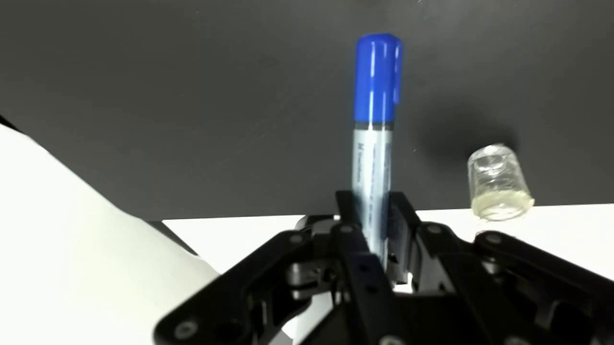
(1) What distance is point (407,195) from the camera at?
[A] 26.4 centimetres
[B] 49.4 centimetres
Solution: [B]
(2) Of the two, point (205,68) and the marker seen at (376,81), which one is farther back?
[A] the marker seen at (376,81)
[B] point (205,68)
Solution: [B]
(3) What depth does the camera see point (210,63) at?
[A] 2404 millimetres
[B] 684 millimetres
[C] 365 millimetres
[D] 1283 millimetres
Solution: [C]
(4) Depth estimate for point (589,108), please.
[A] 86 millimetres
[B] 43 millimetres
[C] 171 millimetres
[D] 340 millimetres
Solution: [D]
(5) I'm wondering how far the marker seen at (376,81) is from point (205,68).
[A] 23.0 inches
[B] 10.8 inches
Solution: [B]
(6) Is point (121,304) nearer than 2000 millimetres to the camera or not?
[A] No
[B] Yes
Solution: [B]
